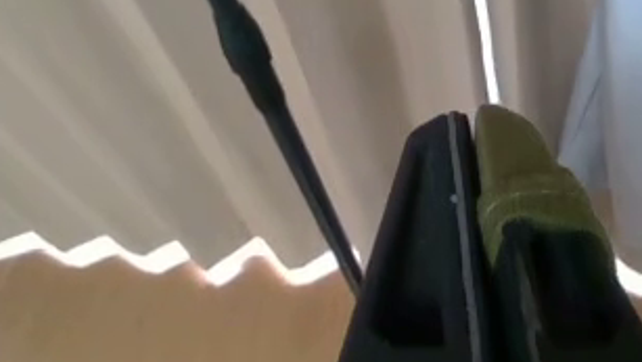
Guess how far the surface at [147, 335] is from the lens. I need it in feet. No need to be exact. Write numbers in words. five feet
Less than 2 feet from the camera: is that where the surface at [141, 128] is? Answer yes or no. no
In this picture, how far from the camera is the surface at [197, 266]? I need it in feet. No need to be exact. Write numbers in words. five feet
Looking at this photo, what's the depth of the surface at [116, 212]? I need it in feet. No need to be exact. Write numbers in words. five feet
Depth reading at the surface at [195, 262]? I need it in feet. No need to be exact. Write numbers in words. five feet
